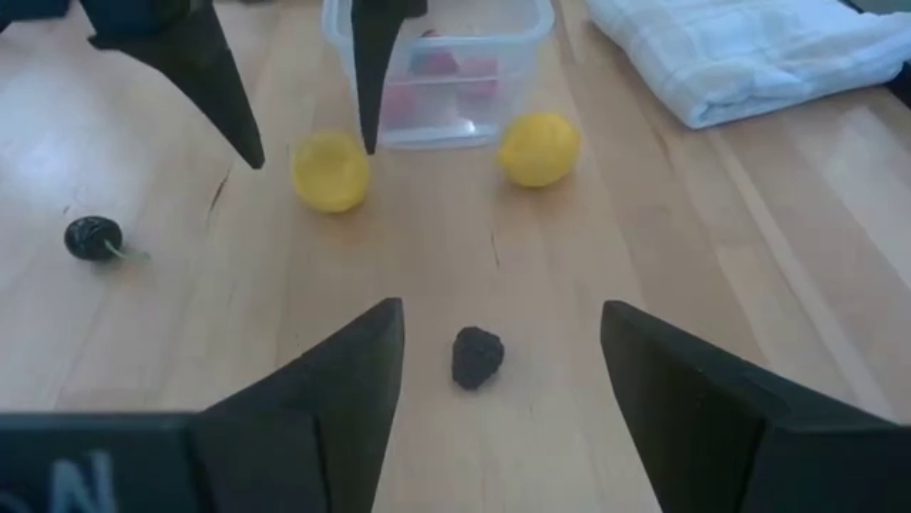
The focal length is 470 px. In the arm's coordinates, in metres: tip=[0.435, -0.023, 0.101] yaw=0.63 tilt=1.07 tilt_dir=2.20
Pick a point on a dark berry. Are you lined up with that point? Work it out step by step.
Dark berry: pixel (476, 346)
Where the gripper would land, going straight down: (481, 470)
Gap right in the image ≈ -0.002 m
Gap up in the image ≈ 0.048 m
Image right, in the arm's axes = (cos(yaw), sin(yaw)) = (cos(0.63), sin(0.63)) = (0.808, 0.589)
Image up, in the arm's axes = (-sin(yaw), cos(yaw)) = (-0.589, 0.808)
Move = gap right * image right + gap up * image up = -0.002 * (0.808, 0.589) + 0.048 * (-0.589, 0.808) = (-0.030, 0.038) m
Goal = tip + move = (0.435, -0.023) + (-0.030, 0.038) = (0.405, 0.015) m
Length of the move = sqrt((-0.030)^2 + 0.038^2) = 0.048 m
Lined up (within 0.02 m)? 0.048 >= 0.02, so no
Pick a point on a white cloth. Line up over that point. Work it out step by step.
White cloth: pixel (735, 57)
Where the gripper would land, going straight down: (481, 470)
Gap right in the image ≈ 0.176 m
Gap up in the image ≈ 0.244 m
Image right, in the arm's axes = (cos(yaw), sin(yaw)) = (cos(0.63), sin(0.63)) = (0.808, 0.589)
Image up, in the arm's axes = (-sin(yaw), cos(yaw)) = (-0.589, 0.808)
Move = gap right * image right + gap up * image up = 0.176 * (0.808, 0.589) + 0.244 * (-0.589, 0.808) = (-0.002, 0.301) m
Goal = tip + move = (0.435, -0.023) + (-0.002, 0.301) = (0.433, 0.278) m
Length of the move = sqrt((-0.002)^2 + 0.301^2) = 0.301 m
Already lined up (within 0.02 m)? 0.301 >= 0.02, so no
